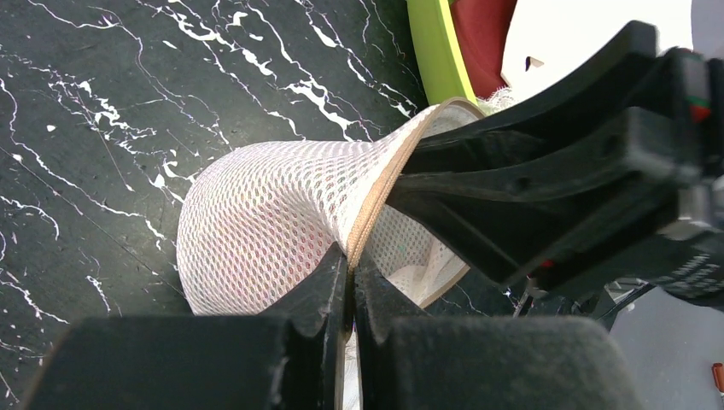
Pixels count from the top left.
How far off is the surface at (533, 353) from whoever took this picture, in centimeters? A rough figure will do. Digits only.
3
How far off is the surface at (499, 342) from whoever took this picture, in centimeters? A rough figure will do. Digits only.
3
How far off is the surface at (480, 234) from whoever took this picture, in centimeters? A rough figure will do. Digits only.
17
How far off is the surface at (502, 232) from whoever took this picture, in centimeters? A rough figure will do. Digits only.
16
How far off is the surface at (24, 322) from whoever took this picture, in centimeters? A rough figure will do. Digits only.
23
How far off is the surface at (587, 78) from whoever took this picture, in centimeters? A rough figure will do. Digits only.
13
